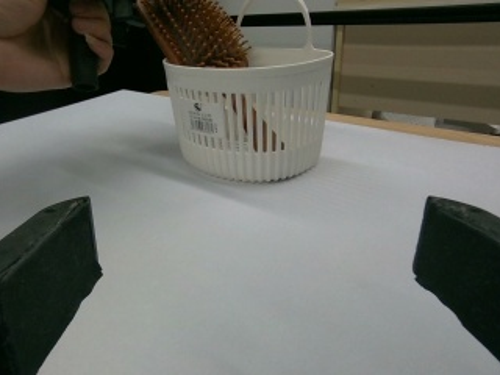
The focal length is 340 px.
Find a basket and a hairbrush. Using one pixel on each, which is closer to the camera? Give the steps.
Basket: pixel (249, 111), depth: about 27.2 cm
Hairbrush: pixel (196, 33), depth: about 32.6 cm
Depths: 27.2 < 32.6
Answer: basket
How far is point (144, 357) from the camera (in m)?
0.16
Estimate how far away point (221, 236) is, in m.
0.24
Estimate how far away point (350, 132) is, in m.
0.41
